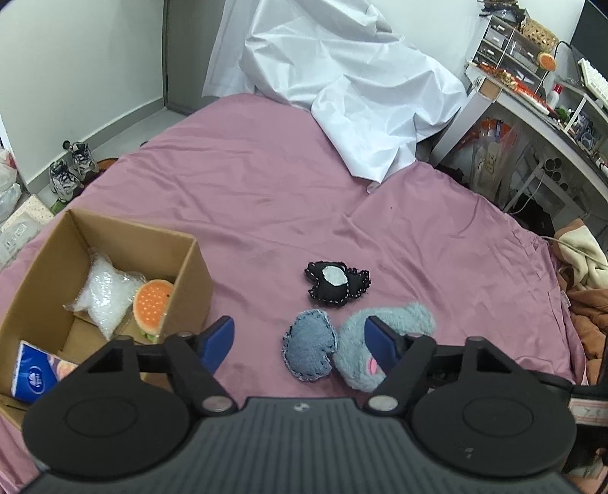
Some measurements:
Measured from the camera, the farther of the box at pixel (198, 266) and point (260, 61) is point (260, 61).
For point (132, 49) versus point (434, 284), closer to the camera is point (434, 284).
The camera sees point (375, 153) at a depth of 460 millimeters.
Along the camera's viewing axis, point (463, 160) is 863 millimeters out.
From where the picture was taken, point (261, 12) is about 462 millimeters away.
The estimated distance from point (375, 153) to the box at pixel (198, 266) is 373 millimeters.
Point (481, 286) lies at roughly 350 millimeters from the camera.
The estimated distance from point (434, 284) to point (132, 49) is 1538 millimeters.
